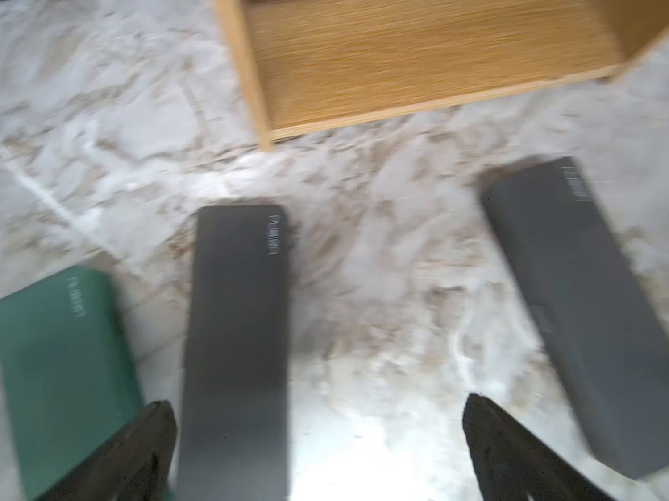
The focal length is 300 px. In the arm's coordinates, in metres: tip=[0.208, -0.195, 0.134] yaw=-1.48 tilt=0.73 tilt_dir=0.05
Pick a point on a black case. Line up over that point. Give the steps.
Black case: pixel (236, 336)
Where the gripper would land: (314, 366)
Error right in the image ≈ -0.051 m
Error up in the image ≈ 0.020 m
Image right, in the arm's axes = (cos(yaw), sin(yaw)) = (cos(-1.48), sin(-1.48)) = (0.091, -0.996)
Image up, in the arm's axes = (-sin(yaw), cos(yaw)) = (0.996, 0.091)
Move = error right × image right + error up × image up = -0.051 × (0.091, -0.996) + 0.020 × (0.996, 0.091) = (0.015, 0.053) m
New position = tip + move = (0.208, -0.195) + (0.015, 0.053) = (0.223, -0.142) m
Length of the move = √(0.015² + 0.053²) = 0.055 m
Lined up before the move (within 0.02 m)? 0.055 ≥ 0.02, so no
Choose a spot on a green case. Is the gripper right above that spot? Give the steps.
Green case: pixel (63, 374)
Where the gripper would land: (314, 366)
Error right in the image ≈ -0.162 m
Error up in the image ≈ -0.001 m
Image right, in the arm's axes = (cos(yaw), sin(yaw)) = (cos(-1.48), sin(-1.48)) = (0.091, -0.996)
Image up, in the arm's axes = (-sin(yaw), cos(yaw)) = (0.996, 0.091)
Move = error right × image right + error up × image up = -0.162 × (0.091, -0.996) + (-0.001) × (0.996, 0.091) = (-0.016, 0.161) m
New position = tip + move = (0.208, -0.195) + (-0.016, 0.161) = (0.192, -0.034) m
Length of the move = √((-0.016)² + 0.161²) = 0.162 m
Lined up (within 0.02 m)? 0.162 ≥ 0.02, so no
